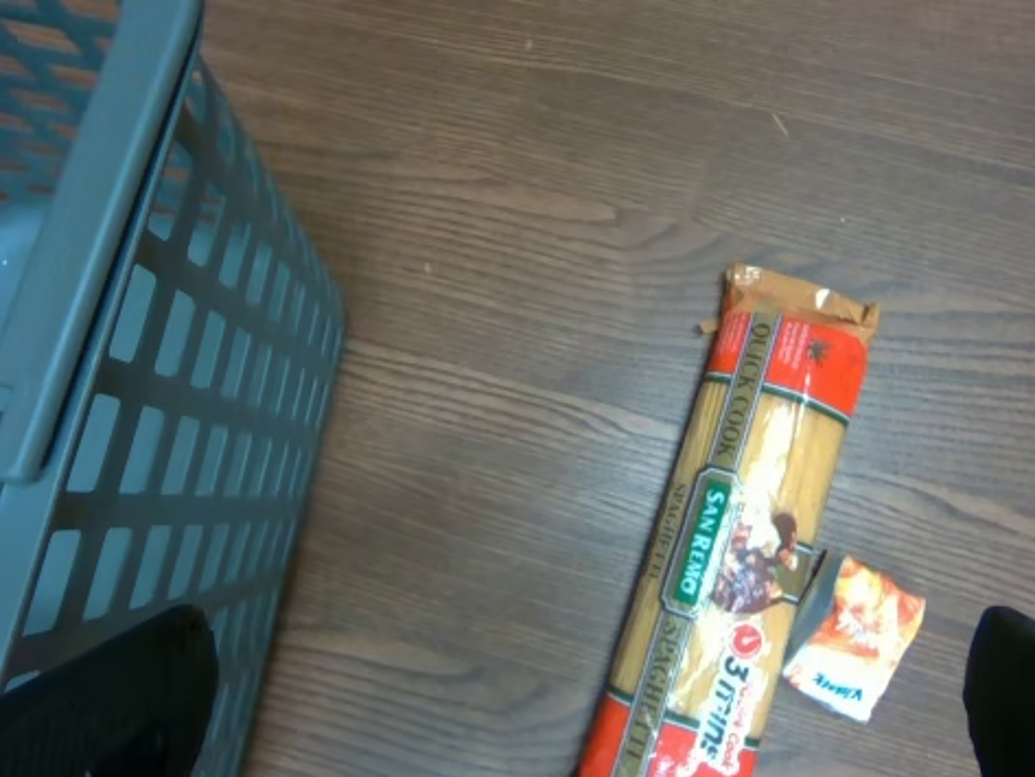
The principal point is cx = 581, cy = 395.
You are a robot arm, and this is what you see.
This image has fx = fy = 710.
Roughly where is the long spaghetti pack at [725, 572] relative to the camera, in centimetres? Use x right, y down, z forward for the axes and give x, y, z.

(7.5, 9.2, 37.1)

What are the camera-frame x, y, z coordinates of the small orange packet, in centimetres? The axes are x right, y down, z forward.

(14.4, 12.0, 37.1)

